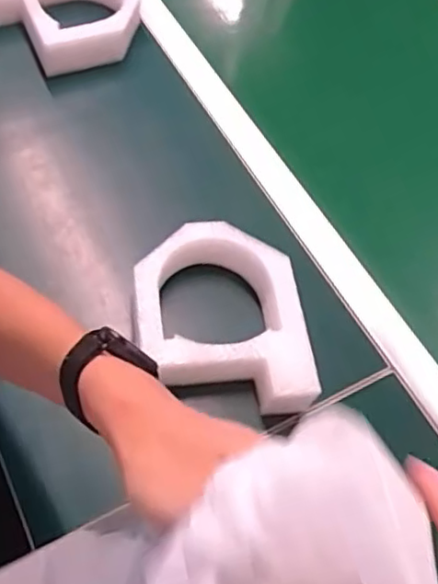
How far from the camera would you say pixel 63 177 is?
65.2 centimetres

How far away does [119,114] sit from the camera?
681 millimetres

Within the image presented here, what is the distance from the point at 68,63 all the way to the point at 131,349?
48.4 centimetres

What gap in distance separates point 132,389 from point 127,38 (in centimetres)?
53.0

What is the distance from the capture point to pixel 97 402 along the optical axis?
30.0cm

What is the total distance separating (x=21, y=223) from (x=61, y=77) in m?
0.200

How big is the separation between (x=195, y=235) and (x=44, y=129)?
224 mm

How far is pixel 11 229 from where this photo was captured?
0.618 meters

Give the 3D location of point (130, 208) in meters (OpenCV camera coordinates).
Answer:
(-0.099, -0.093, 0.684)

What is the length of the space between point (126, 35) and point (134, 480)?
1.875 ft

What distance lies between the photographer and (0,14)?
698mm

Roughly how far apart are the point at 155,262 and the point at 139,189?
168 millimetres

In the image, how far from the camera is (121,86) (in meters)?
0.683

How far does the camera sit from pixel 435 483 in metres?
0.227

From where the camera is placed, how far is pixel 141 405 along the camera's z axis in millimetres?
292

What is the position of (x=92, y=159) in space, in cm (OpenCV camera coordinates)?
(-14.0, -14.7, 67.7)

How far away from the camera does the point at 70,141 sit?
2.193 feet

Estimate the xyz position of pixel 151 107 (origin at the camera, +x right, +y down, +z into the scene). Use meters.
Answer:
(-0.076, -0.207, 0.686)
